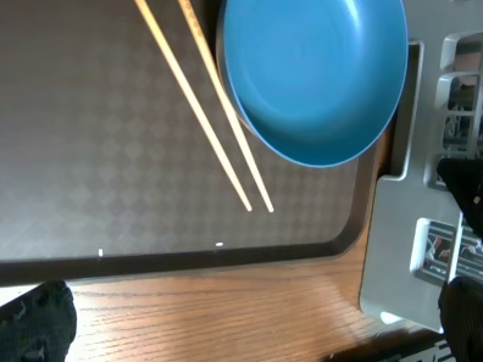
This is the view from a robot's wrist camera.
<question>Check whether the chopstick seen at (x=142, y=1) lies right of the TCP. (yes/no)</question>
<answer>No</answer>
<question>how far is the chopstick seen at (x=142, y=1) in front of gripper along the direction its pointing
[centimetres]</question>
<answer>23.8</answer>
